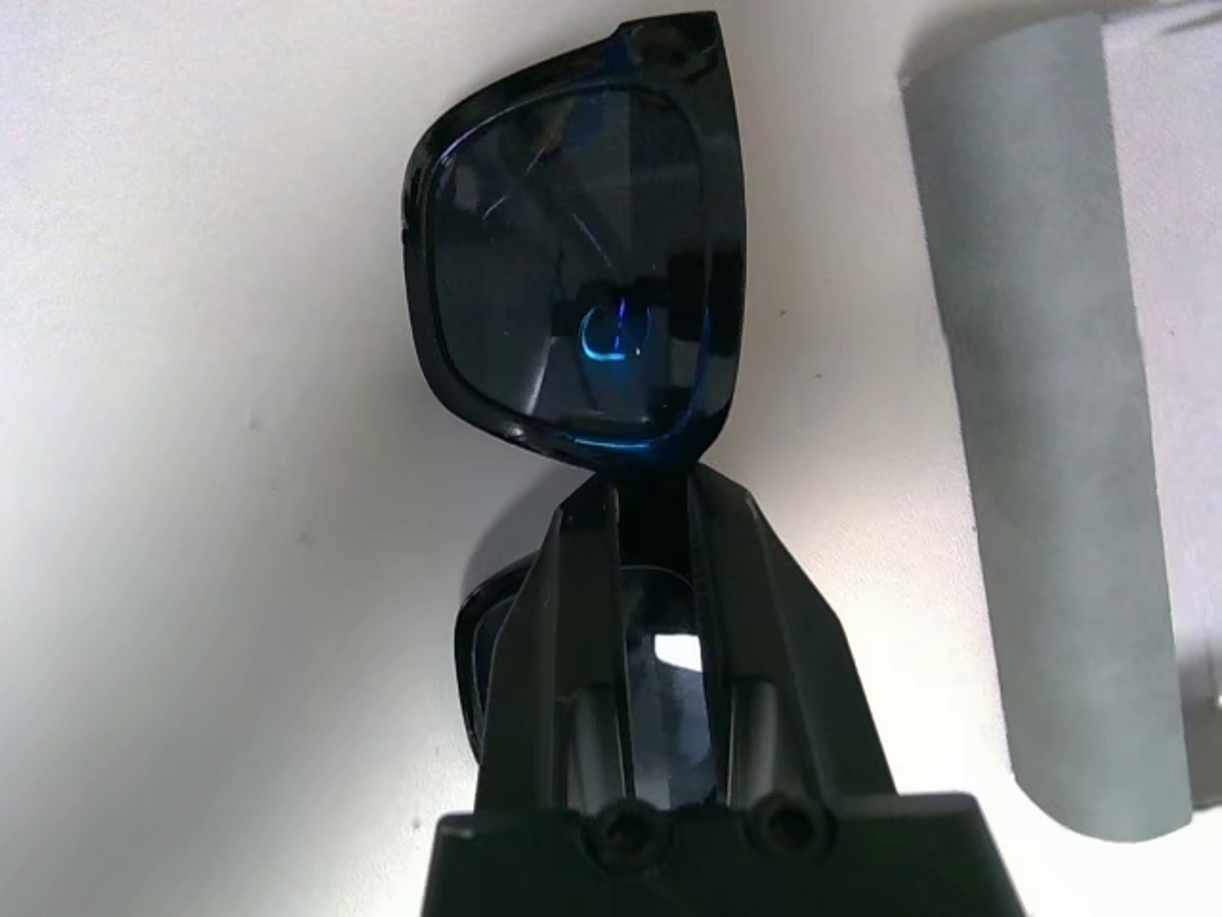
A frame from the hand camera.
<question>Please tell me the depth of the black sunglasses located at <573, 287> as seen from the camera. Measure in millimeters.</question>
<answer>around 115 millimeters</answer>
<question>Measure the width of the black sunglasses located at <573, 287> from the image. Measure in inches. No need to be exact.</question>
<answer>around 2 inches</answer>
